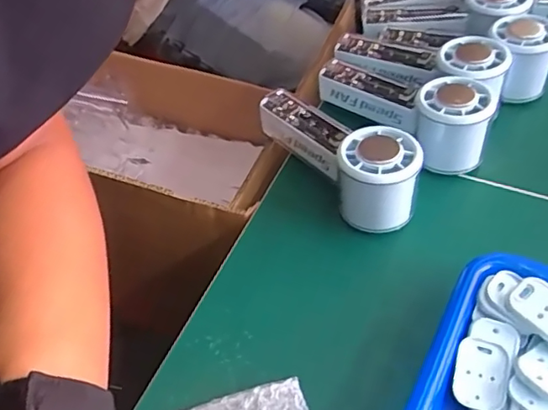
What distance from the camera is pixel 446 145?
42.4cm

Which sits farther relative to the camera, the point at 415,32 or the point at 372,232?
the point at 415,32

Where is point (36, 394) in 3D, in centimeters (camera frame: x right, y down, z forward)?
(-9.2, 7.3, 21.4)

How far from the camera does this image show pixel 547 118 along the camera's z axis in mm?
505

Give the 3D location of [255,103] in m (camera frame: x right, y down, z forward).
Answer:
(-0.028, -0.151, 0.822)

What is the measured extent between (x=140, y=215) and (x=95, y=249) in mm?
168

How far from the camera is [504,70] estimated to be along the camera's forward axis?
0.44m

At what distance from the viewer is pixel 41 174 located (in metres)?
0.30

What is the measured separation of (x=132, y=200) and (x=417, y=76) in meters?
0.27

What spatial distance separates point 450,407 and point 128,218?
29.4 cm

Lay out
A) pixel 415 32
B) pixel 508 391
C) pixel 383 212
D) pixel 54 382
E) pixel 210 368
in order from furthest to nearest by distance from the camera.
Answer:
pixel 415 32 > pixel 383 212 > pixel 210 368 > pixel 508 391 > pixel 54 382

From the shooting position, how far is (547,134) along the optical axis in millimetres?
504

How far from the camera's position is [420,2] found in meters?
0.55

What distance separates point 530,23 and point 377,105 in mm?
154

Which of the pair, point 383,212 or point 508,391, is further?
point 383,212

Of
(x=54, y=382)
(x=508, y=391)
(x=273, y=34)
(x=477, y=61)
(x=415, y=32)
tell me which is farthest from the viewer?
(x=273, y=34)

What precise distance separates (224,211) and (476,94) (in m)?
0.21

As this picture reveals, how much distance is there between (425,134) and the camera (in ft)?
1.41

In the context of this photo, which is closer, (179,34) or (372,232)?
(372,232)

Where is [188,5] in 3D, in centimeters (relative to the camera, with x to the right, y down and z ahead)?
(-13.4, -31.3, 86.7)

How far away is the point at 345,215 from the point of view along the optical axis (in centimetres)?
40.7

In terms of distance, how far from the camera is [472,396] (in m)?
0.32

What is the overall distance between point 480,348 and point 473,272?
49 mm
